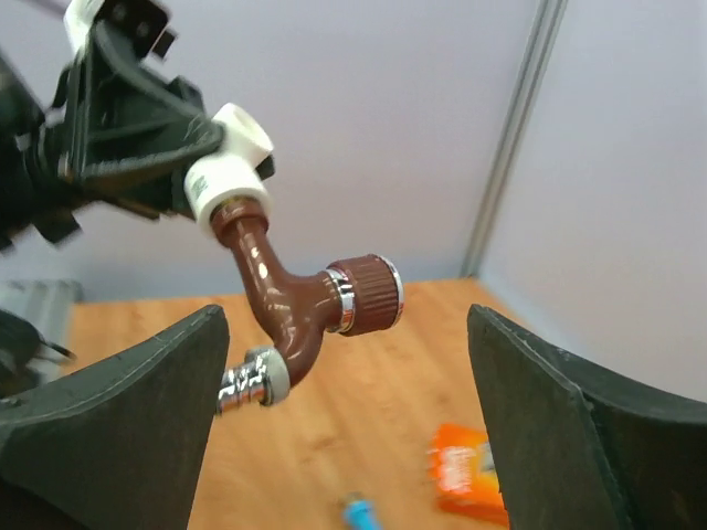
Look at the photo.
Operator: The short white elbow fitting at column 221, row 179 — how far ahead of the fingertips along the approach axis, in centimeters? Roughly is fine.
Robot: 10
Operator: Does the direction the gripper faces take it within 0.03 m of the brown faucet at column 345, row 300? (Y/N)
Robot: N
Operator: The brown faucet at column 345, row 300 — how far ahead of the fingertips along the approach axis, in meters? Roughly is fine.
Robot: 0.04
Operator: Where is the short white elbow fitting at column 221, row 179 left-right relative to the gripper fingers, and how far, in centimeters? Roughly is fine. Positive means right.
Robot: -6
